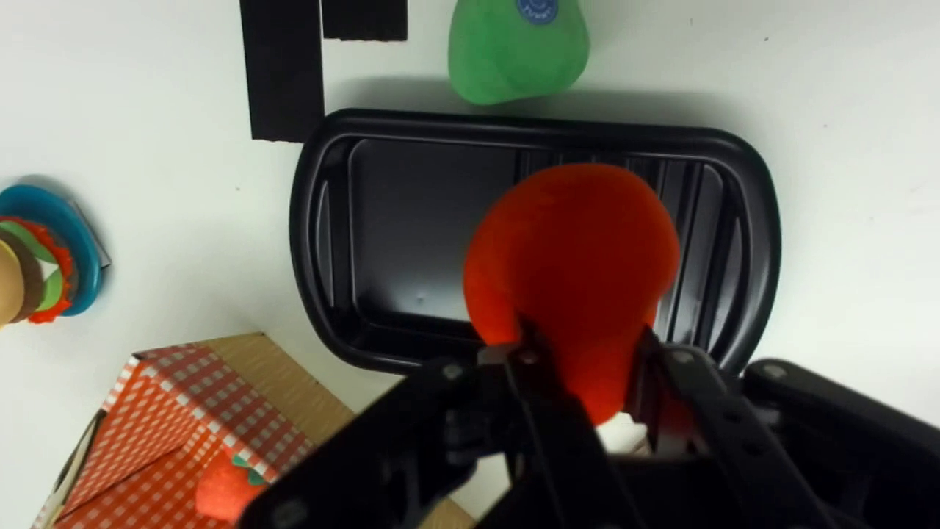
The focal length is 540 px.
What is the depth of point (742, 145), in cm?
24.1
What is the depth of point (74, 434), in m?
0.459
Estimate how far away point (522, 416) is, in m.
0.101
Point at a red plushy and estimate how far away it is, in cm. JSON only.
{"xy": [573, 256], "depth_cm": 14.2}
